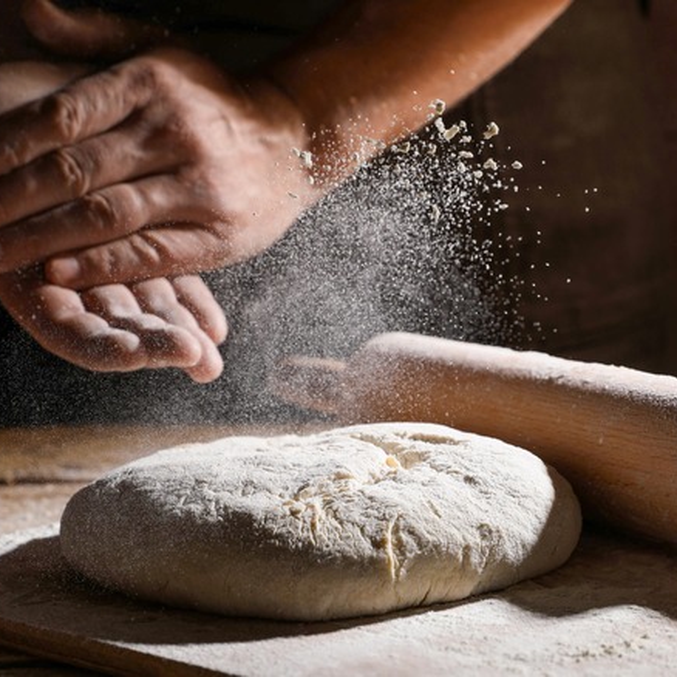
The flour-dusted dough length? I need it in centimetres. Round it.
around 22 cm
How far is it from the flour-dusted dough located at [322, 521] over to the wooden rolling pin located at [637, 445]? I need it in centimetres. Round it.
I get 17 cm.
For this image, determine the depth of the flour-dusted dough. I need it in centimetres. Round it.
Roughly 87 cm from the viewpoint.
